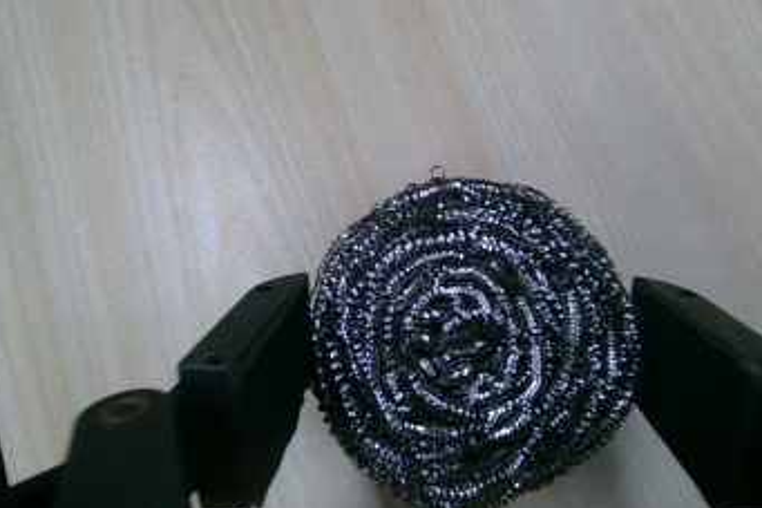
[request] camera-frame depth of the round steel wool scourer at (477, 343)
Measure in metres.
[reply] Approximately 0.079m.
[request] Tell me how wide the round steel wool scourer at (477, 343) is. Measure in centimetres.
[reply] My estimate is 5.3cm.
